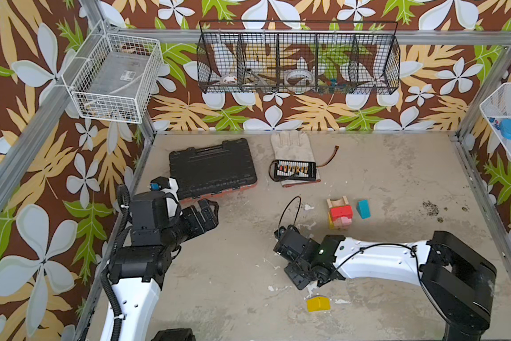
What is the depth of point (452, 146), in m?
1.209
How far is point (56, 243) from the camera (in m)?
0.742
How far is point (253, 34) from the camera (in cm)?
91.8
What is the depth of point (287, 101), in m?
1.149
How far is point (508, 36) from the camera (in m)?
0.956
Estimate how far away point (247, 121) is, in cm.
122.9
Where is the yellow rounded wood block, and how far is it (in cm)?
(314, 303), 83.7 cm
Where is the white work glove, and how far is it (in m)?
(289, 145), 1.171 m
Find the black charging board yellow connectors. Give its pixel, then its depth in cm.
(280, 169), 108.3 cm
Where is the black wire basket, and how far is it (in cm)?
(241, 57), 98.4 cm
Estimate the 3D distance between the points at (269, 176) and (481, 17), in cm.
77.6
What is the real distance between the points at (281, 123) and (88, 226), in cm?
70.2
